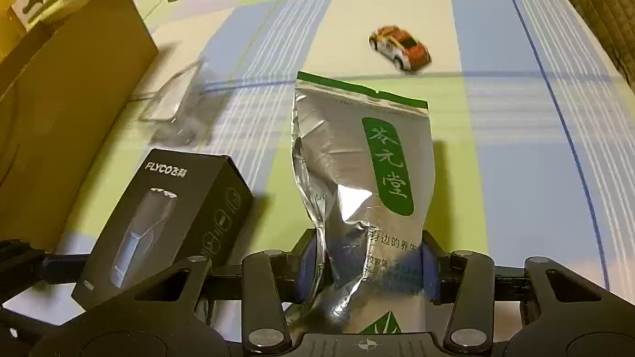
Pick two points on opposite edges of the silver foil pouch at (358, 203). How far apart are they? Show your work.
Real size ≈ 4.9 cm
Endpoints: (304, 203), (428, 205)
Size in the image = √((428 − 304)² + (205 − 203)²) = 124 px
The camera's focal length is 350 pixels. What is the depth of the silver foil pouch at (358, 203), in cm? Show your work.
Depth = focal length × real size / size in the image = 350 × 4.9 / 124 = 13.8 cm
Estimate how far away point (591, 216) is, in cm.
19.0
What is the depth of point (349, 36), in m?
0.341
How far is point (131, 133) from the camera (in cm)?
30.2
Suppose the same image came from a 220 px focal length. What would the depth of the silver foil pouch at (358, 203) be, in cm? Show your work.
Depth = focal length × real size / size in the image = 220 × 4.9 / 124 = 8.7 cm
